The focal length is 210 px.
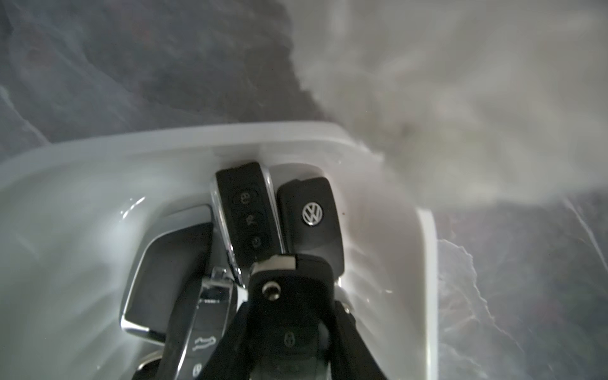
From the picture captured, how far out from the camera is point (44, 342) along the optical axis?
0.284 feet

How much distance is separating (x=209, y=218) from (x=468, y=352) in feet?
0.800

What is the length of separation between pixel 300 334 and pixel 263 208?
0.206ft

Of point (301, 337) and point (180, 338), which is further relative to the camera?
point (180, 338)

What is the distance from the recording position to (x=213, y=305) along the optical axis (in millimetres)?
112

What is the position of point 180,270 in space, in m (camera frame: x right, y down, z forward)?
(-0.062, 0.041, 0.116)

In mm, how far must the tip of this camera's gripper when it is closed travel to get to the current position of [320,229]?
48

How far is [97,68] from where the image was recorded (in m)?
0.114

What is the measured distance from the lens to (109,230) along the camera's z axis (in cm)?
11.4

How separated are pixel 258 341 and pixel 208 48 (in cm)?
14.0

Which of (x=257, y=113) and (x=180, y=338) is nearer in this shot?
(x=180, y=338)

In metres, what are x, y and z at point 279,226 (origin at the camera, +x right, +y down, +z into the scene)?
(-0.009, 0.019, 0.124)

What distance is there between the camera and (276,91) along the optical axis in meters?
0.133

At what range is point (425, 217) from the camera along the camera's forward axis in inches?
3.36

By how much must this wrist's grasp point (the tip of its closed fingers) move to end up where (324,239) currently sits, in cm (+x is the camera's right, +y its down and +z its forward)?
(1.8, -2.2, 3.6)

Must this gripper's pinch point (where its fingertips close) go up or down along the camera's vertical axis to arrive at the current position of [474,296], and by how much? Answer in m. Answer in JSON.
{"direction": "down", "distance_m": 0.034}

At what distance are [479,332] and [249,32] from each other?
286mm

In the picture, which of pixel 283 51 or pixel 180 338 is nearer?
pixel 180 338

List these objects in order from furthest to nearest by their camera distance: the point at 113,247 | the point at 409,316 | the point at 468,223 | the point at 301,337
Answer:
1. the point at 468,223
2. the point at 113,247
3. the point at 409,316
4. the point at 301,337

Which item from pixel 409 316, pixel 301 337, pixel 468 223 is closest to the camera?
pixel 301 337

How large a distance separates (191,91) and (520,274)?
11.67 inches

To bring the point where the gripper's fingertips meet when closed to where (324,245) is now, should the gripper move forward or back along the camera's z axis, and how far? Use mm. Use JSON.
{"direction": "forward", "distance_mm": 37}

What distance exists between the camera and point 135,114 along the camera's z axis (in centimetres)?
12.0

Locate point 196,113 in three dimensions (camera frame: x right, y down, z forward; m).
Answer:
(-0.058, -0.043, 0.126)

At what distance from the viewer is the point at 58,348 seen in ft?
0.302

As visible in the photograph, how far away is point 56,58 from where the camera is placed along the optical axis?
11.1 cm

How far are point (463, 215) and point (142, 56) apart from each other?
24.2cm
